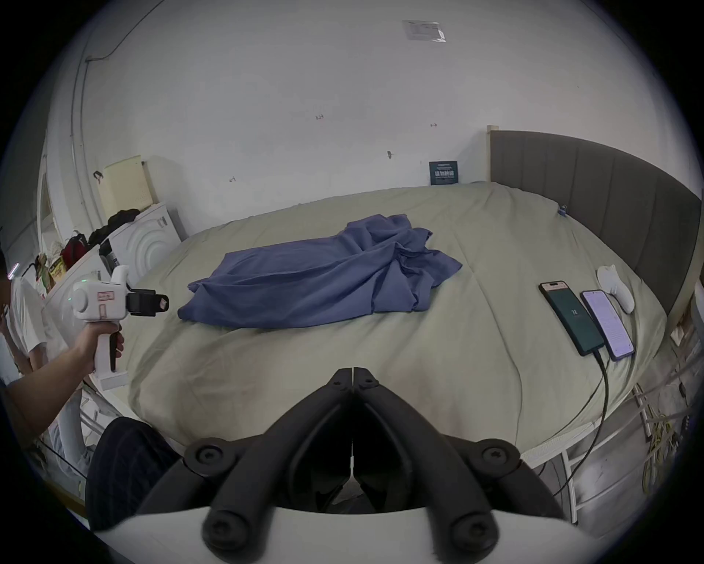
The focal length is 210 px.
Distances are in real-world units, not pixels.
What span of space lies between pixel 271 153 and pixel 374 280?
3.710 ft

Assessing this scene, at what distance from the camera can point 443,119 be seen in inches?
33.64

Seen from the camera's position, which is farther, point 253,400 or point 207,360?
point 207,360

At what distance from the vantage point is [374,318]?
321 mm

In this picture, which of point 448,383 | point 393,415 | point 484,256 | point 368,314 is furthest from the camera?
point 484,256

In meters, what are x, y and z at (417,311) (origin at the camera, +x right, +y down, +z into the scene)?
(0.102, 0.046, 0.315)

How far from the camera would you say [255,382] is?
0.26 metres

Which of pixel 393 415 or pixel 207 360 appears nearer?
pixel 393 415

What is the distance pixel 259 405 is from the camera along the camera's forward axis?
22.5 cm

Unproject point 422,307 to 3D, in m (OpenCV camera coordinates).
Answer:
(0.109, 0.040, 0.311)

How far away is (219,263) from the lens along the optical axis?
2.063 ft

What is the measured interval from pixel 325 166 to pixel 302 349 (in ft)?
3.58

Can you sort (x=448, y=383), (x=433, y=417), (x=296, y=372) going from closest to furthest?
(x=433, y=417)
(x=448, y=383)
(x=296, y=372)

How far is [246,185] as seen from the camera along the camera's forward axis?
3.737 ft

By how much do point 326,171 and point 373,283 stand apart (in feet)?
3.24

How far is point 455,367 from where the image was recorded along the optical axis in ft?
0.75

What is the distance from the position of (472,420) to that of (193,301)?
57.3cm

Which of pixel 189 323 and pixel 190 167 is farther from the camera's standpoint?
pixel 190 167

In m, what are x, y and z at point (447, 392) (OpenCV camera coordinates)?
(0.112, 0.129, 0.207)

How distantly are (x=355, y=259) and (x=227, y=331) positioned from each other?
0.28 metres

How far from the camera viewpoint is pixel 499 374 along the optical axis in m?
0.20

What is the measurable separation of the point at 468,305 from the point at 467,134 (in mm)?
1163

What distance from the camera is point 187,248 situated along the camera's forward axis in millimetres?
938
